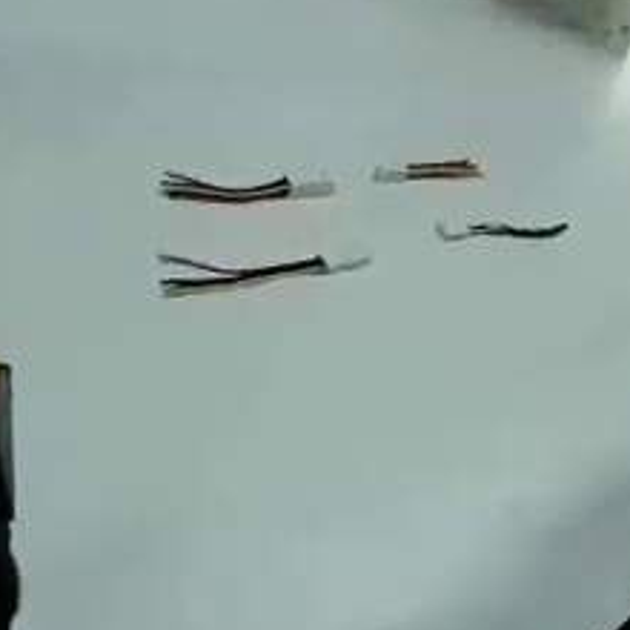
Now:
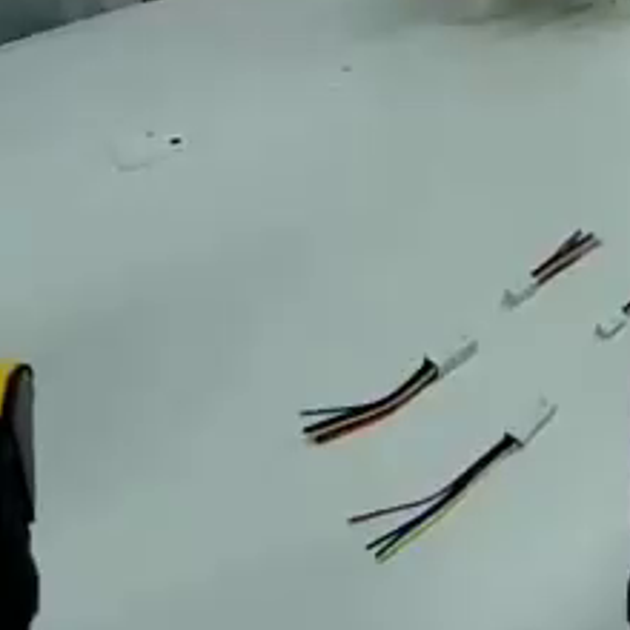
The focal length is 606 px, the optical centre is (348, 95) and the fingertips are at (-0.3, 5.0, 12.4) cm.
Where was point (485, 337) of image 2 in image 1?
[343, 186]
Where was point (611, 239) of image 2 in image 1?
[491, 178]
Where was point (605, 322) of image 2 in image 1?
[449, 227]
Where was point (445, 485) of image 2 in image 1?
[246, 268]
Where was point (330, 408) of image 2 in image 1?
[189, 178]
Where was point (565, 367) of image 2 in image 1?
[395, 238]
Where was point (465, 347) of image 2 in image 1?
[321, 183]
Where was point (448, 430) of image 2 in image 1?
[272, 233]
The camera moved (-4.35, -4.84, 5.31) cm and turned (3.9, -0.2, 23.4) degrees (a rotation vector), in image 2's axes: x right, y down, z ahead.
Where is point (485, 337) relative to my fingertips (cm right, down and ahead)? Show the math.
In image 1: (343, 186)
Lens distortion: too large to triangulate
Depth ≈ 27.7 cm
Right of the camera ≈ 6.7 cm
Down from the camera ≈ 12.0 cm
Offset = (right, down, depth) − fingertips = (6.7, 12.0, 27.7) − (-0.3, 5.0, 12.4) = (7.0, 7.0, 15.3) cm
Is that point where the fingertips would close? no
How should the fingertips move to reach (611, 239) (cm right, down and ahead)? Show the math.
In image 1: (491, 178)
Lens distortion: too large to triangulate
Depth ≈ 33.3 cm
Right of the camera ≈ 15.8 cm
Down from the camera ≈ 8.7 cm
Offset = (right, down, depth) − fingertips = (15.8, 8.7, 33.3) − (-0.3, 5.0, 12.4) = (16.1, 3.7, 20.9) cm
Is that point where the fingertips would close? no
